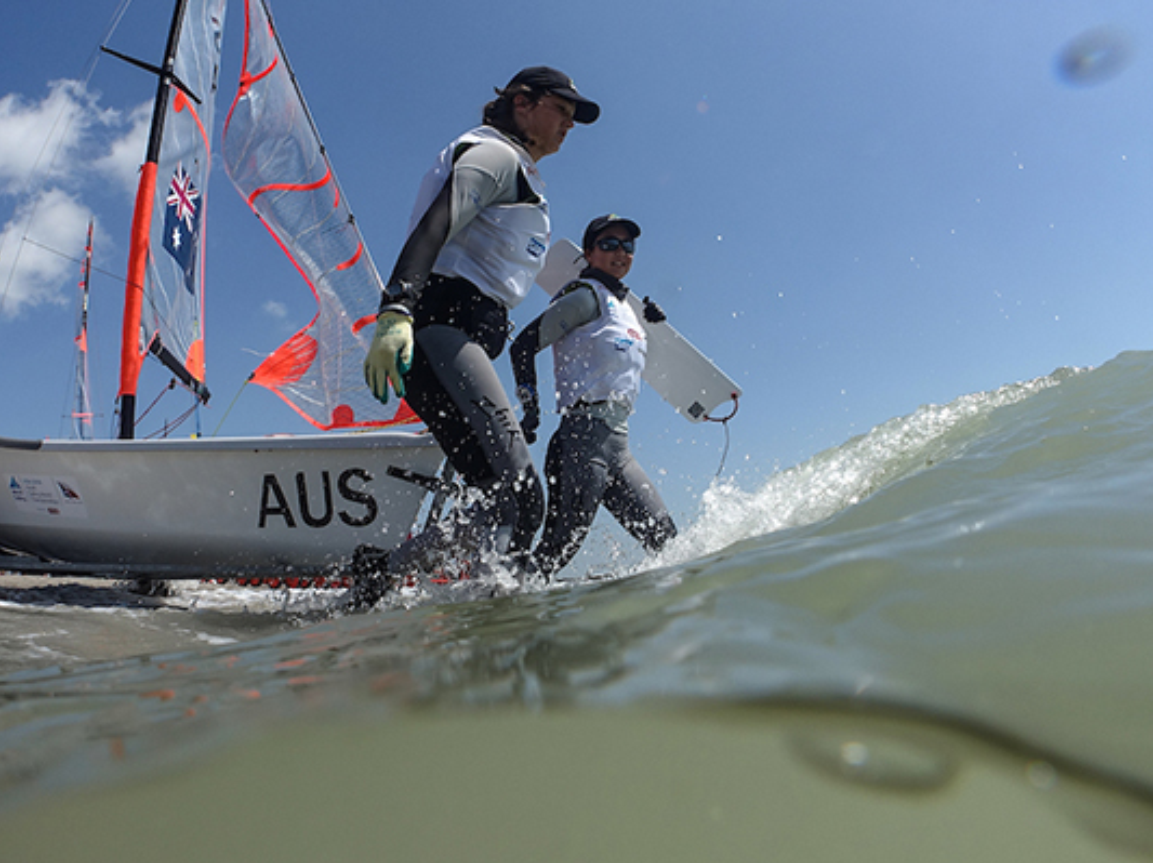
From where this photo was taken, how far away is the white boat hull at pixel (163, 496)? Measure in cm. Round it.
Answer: About 379 centimeters.
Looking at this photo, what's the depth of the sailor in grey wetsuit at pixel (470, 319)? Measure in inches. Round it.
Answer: I'd say 98 inches.
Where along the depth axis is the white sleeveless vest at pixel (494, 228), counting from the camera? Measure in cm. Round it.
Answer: Approximately 252 centimeters.
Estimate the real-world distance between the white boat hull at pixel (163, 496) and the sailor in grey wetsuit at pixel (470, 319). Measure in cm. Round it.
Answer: About 212 centimeters.
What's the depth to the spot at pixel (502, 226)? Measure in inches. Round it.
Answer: Somewhere near 100 inches.
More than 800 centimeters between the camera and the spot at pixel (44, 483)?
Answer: No
